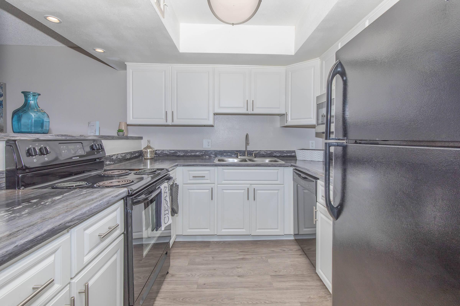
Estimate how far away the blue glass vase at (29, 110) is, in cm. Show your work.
Opposite edges: (29, 91), (29, 133)
Actual span ≈ 26.1 cm
Span in pixels = 133 − 91 = 42 px
Focal length ≈ 220 px
Distance from the camera = focal length × actual span / span in pixels = 220 × 26.1 / 42 = 136.7 cm
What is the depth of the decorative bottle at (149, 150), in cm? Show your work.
Opposite edges: (148, 139), (150, 158)
Actual span ≈ 24.7 cm
Span in pixels = √((150 − 148)² + (158 − 139)²) = 19 px
Distance from the camera = focal length × actual span / span in pixels = 220 × 24.7 / 19 = 286.0 cm
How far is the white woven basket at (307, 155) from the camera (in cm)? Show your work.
Opposite edges: (295, 154), (324, 155)
Actual span ≈ 33.9 cm
Span in pixels = √((324 − 295)² + (155 − 154)²) = 29 px
Distance from the camera = focal length × actual span / span in pixels = 220 × 33.9 / 29 = 257.2 cm
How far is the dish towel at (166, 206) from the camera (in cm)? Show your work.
Opposite edges: (165, 182), (166, 226)
Actual span ≈ 32.3 cm
Span in pixels = √((166 − 165)² + (226 − 182)²) = 44 px
Distance from the camera = focal length × actual span / span in pixels = 220 × 32.3 / 44 = 161.5 cm
